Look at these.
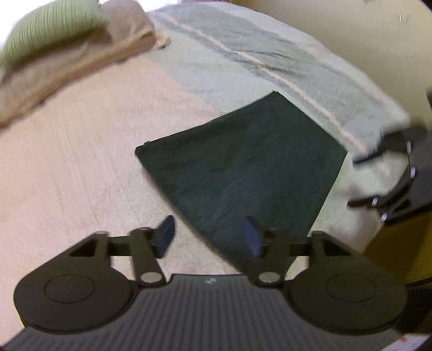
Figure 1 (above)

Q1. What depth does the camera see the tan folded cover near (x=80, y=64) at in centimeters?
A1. 42.3 cm

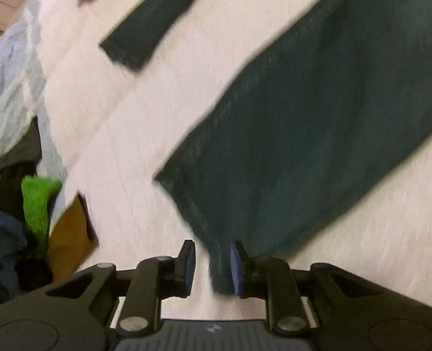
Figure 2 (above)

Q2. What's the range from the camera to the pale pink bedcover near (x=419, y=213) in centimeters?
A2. 18.0 cm

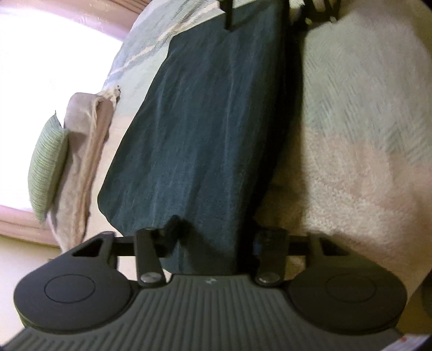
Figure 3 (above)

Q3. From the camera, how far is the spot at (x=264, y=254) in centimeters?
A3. 7.7 cm

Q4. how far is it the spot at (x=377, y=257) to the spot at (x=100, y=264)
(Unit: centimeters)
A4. 14.0 cm

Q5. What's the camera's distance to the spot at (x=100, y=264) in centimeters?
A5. 6.1 cm

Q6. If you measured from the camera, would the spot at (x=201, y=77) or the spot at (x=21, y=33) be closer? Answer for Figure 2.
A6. the spot at (x=201, y=77)

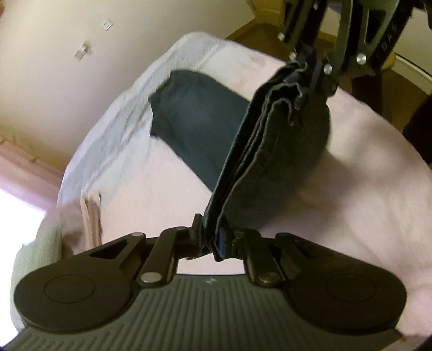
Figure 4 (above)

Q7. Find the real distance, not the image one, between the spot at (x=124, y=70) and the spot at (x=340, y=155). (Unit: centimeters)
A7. 198.5 cm

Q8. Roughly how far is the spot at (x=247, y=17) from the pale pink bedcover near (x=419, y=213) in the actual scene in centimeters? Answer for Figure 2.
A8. 28.5 cm

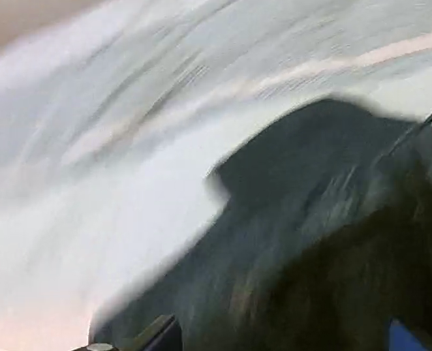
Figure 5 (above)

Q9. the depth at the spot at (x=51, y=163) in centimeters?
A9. 68.0 cm

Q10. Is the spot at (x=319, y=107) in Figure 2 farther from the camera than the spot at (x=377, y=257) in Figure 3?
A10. yep

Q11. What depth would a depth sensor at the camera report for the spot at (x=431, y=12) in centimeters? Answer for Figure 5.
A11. 56.5 cm

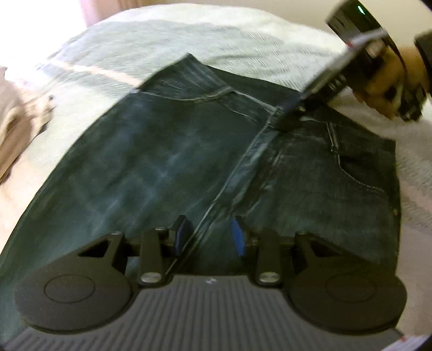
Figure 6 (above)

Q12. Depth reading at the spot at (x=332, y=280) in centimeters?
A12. 5.4 cm

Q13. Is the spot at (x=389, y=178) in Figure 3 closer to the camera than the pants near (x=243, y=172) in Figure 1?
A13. yep

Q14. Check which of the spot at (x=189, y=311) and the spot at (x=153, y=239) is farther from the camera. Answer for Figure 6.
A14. the spot at (x=153, y=239)

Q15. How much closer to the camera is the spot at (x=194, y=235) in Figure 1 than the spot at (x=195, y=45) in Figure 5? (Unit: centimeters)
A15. 46.5 cm

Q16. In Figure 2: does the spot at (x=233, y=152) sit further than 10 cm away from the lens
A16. yep

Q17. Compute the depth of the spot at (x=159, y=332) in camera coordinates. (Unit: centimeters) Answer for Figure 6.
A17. 4.0 cm

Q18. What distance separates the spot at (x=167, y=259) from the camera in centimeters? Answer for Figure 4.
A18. 7.4 cm

